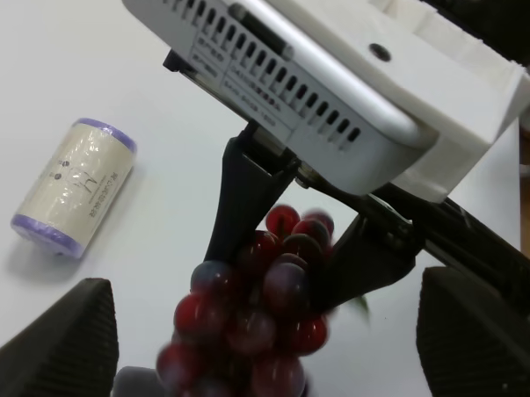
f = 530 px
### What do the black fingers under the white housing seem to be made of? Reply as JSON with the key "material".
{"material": "plastic"}

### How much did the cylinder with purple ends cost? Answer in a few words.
Can't tell from the photo

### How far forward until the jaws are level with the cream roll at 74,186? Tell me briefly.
Around 32.7 centimetres to go.

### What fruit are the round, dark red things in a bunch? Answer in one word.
Grapes

